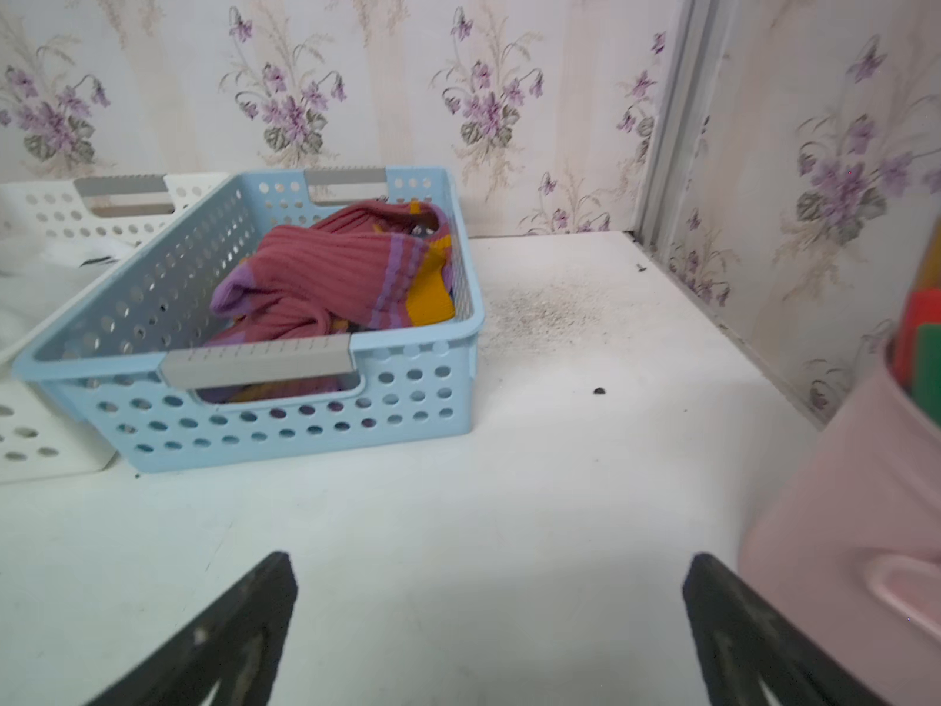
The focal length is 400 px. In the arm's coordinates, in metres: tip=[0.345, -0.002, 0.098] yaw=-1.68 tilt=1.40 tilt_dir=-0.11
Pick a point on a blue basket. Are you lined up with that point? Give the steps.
Blue basket: pixel (119, 361)
Where the gripper would land if lowered vertically: (485, 705)
Offset right in the picture ≈ -0.155 m
Offset up in the picture ≈ 0.087 m
Picture right, in the arm's axes = (cos(yaw), sin(yaw)) = (cos(-1.68), sin(-1.68)) = (-0.109, -0.994)
Picture up, in the arm's axes = (-sin(yaw), cos(yaw)) = (0.994, -0.109)
Move = offset right × picture right + offset up × picture up = -0.155 × (-0.109, -0.994) + 0.087 × (0.994, -0.109) = (0.103, 0.145) m
Target = tip + move = (0.345, -0.002) + (0.103, 0.145) = (0.448, 0.143) m
Length of the move = √(0.103² + 0.145²) = 0.178 m
Lined up (within 0.02 m)? 0.178 ≥ 0.02, so no
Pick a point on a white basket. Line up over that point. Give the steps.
White basket: pixel (21, 435)
Where the gripper would land if lowered vertically: (485, 705)
Offset right in the picture ≈ -0.232 m
Offset up in the picture ≈ 0.088 m
Picture right, in the arm's axes = (cos(yaw), sin(yaw)) = (cos(-1.68), sin(-1.68)) = (-0.109, -0.994)
Picture up, in the arm's axes = (-sin(yaw), cos(yaw)) = (0.994, -0.109)
Move = offset right × picture right + offset up × picture up = -0.232 × (-0.109, -0.994) + 0.088 × (0.994, -0.109) = (0.113, 0.221) m
Target = tip + move = (0.345, -0.002) + (0.113, 0.221) = (0.458, 0.219) m
Length of the move = √(0.113² + 0.221²) = 0.248 m
Lined up before the move (within 0.02 m)? 0.248 ≥ 0.02, so no
